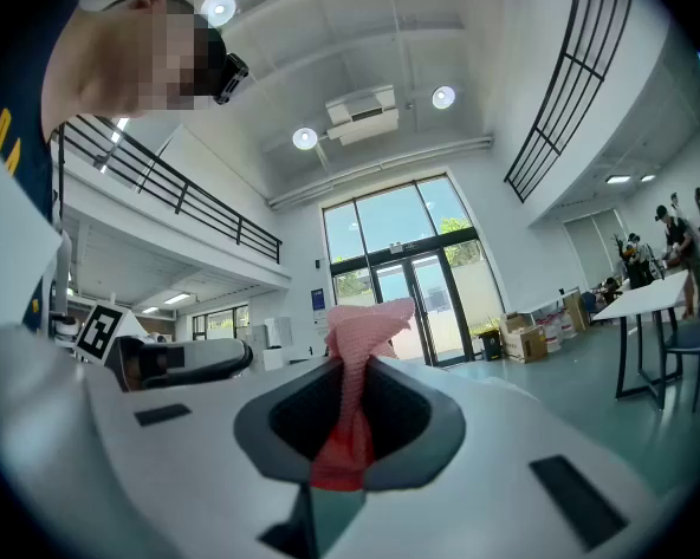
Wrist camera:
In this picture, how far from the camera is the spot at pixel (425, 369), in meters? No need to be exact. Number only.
0.09
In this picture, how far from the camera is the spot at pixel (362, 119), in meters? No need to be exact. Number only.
2.94
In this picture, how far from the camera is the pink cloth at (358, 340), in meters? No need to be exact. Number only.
0.10
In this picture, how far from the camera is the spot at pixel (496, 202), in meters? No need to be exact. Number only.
3.19
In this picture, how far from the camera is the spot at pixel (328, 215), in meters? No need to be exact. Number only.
4.60
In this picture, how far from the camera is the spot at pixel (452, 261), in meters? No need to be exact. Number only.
3.56
